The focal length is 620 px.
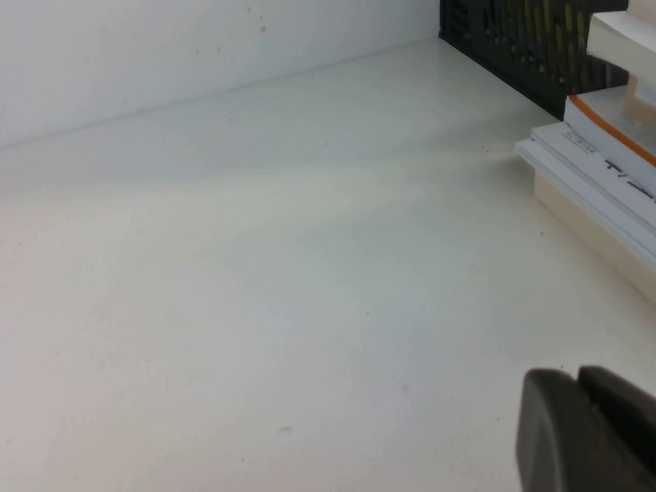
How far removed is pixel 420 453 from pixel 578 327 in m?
0.112

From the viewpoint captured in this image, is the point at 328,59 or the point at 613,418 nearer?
the point at 613,418

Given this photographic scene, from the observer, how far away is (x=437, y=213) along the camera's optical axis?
40.5 centimetres

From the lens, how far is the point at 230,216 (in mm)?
417

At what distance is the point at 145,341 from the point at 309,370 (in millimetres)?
91

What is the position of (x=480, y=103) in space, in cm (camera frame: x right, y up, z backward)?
(12.9, 13.1, -51.9)

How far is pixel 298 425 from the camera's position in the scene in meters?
0.288

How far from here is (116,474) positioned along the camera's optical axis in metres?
0.274

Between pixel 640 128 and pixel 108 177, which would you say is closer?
pixel 640 128

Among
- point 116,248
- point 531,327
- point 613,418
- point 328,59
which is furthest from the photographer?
point 328,59

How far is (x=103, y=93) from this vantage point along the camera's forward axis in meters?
0.528

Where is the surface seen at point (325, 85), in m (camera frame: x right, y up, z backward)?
(0.001, 0.157, -0.561)

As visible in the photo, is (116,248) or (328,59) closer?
(116,248)

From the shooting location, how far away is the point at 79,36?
496 millimetres

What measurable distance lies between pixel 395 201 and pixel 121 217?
0.185 m

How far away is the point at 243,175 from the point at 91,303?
0.150 metres

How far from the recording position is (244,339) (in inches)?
13.01

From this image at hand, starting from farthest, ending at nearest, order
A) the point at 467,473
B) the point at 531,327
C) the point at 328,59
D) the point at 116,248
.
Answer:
the point at 328,59
the point at 116,248
the point at 531,327
the point at 467,473

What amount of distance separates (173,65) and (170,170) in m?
0.127

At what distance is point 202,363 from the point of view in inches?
12.58

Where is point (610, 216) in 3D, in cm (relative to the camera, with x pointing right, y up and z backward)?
(14.6, 2.2, -32.1)

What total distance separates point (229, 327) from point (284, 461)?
0.089m

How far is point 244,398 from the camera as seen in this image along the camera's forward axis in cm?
30.1
